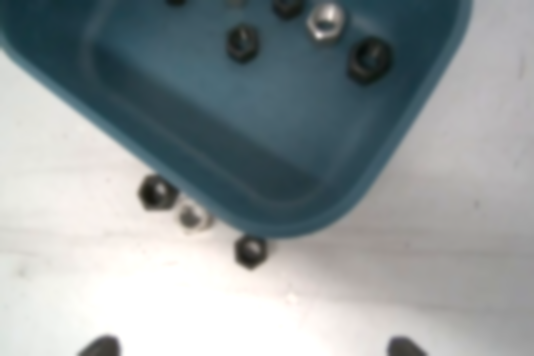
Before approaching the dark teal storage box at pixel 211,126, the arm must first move 33 mm left and 38 mm up.
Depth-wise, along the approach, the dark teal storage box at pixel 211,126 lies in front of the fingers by 142 mm.
